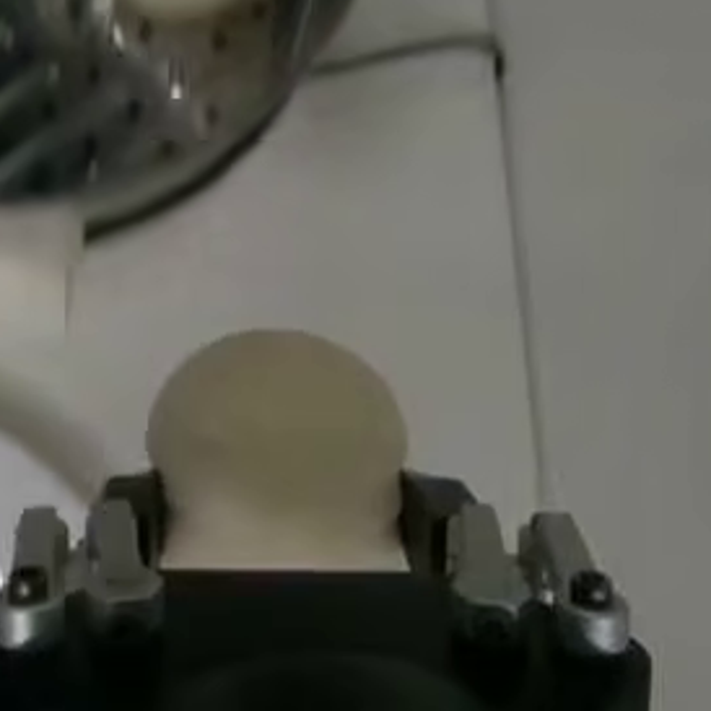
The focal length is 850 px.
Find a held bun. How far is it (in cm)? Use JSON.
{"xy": [276, 432], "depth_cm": 22.6}
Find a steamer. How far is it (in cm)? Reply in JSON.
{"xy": [258, 42], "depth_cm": 36.7}
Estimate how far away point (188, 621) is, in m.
0.15
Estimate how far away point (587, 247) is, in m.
0.52
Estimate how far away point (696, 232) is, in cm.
54.8
